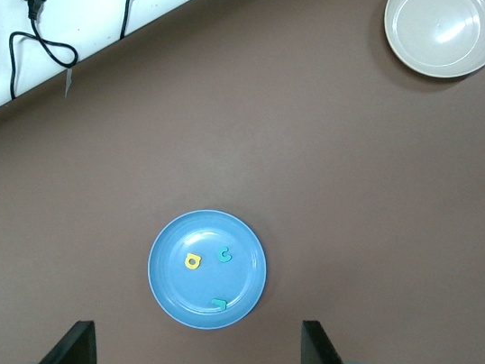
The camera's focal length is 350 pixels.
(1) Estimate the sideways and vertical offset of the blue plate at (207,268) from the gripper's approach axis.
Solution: left by 0.6 inches, then down by 3.9 inches
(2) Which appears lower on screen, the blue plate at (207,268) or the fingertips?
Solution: the fingertips
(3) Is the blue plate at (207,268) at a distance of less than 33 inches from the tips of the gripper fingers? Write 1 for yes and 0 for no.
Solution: 1
